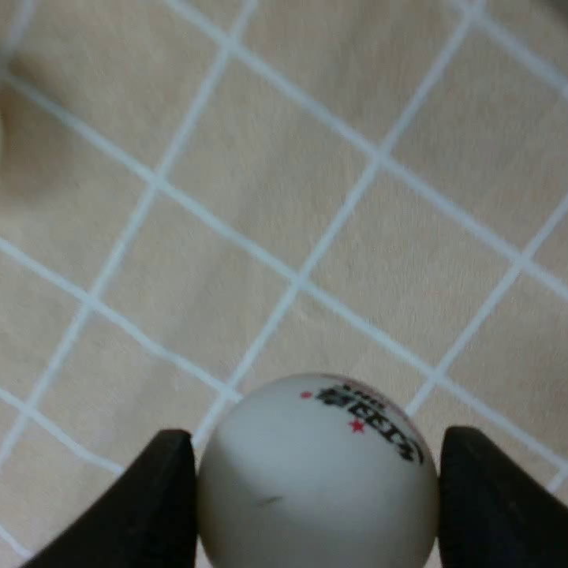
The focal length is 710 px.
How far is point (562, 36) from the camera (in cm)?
18.5
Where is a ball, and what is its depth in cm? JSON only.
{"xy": [316, 482], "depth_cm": 9.8}
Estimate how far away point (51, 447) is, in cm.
22.4
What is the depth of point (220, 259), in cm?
20.5
